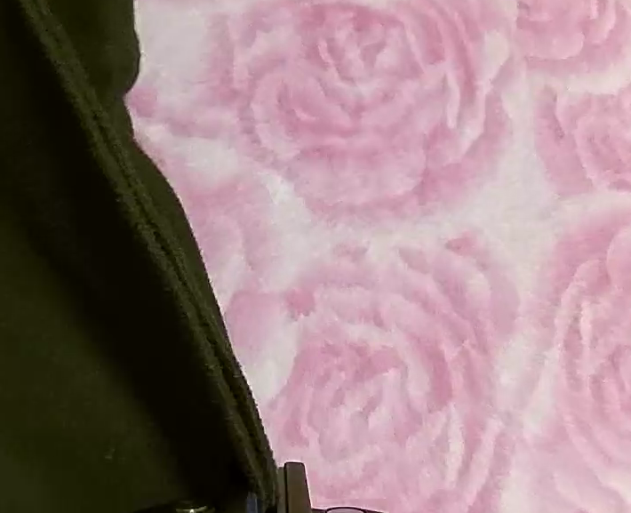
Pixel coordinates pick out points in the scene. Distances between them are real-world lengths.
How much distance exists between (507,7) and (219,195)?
6.53 inches

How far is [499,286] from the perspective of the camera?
0.757 feet

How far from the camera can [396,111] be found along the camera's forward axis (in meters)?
0.236

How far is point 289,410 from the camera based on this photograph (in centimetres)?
19.1

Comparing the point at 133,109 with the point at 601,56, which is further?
the point at 601,56

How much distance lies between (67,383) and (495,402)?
14.5 cm

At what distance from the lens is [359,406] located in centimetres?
19.9

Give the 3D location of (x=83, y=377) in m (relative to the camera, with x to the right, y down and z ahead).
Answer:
(-0.048, 0.025, 0.131)

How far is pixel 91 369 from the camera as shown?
13.2cm

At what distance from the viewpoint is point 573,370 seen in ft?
0.768

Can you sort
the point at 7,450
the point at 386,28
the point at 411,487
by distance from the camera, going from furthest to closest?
the point at 386,28
the point at 411,487
the point at 7,450

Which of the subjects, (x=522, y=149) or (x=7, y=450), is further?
(x=522, y=149)

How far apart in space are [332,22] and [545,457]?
17.5 cm

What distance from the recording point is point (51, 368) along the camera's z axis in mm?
129

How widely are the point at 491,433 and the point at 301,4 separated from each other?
0.547ft

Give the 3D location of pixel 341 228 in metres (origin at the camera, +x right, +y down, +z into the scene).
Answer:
(0.008, -0.009, 0.214)

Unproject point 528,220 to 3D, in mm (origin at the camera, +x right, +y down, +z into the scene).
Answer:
(81, -15, 244)

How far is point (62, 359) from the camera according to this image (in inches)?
5.12

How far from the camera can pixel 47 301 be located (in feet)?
0.430

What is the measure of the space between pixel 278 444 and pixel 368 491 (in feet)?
0.106

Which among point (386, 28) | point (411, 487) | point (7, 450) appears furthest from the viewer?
point (386, 28)

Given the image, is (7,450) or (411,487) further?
(411,487)

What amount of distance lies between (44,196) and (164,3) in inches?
4.52
